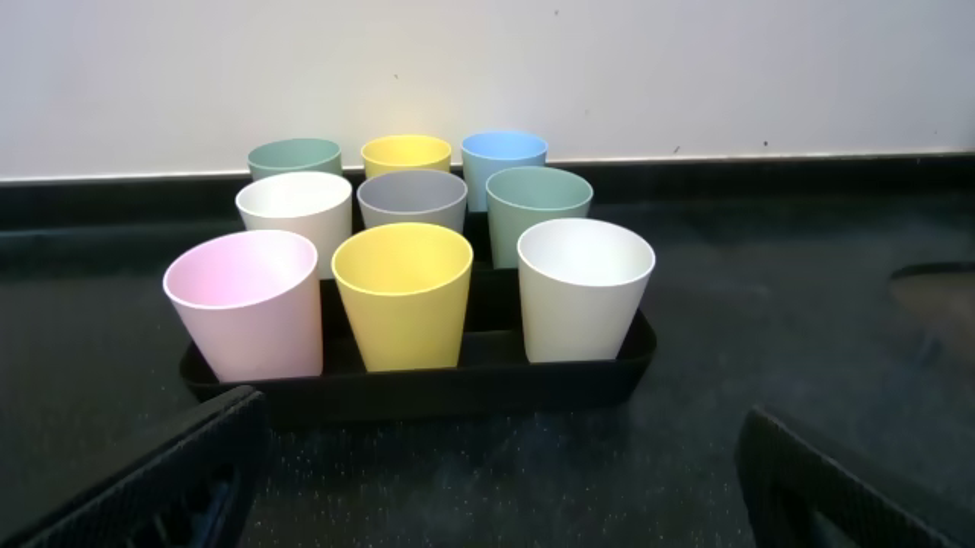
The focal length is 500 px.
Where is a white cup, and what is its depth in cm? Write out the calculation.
Location: (587, 261)
Opposite edges: (584, 217), (590, 360)
Span in the image = sqrt((590 - 584)^2 + (360 - 217)^2) = 143 px
Real span: about 8.4 cm
Depth = focal length * real span / span in the image = 500 * 8.4 / 143 = 29.4 cm
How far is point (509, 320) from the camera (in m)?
0.351
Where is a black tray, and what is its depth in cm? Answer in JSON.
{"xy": [495, 382], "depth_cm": 27.7}
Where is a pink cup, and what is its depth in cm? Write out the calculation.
Location: (241, 282)
Opposite edges: (237, 233), (249, 379)
Span in the image = sqrt((249 - 237)^2 + (379 - 233)^2) = 146 px
Real span: about 8.2 cm
Depth = focal length * real span / span in the image = 500 * 8.2 / 146 = 28.1 cm
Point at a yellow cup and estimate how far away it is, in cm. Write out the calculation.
Location: (401, 264)
Opposite edges: (400, 224), (407, 369)
Span in the image = sqrt((407 - 400)^2 + (369 - 224)^2) = 145 px
Real span: about 8.4 cm
Depth = focal length * real span / span in the image = 500 * 8.4 / 145 = 29.0 cm
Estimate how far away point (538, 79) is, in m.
0.439
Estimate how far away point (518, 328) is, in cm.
35.3
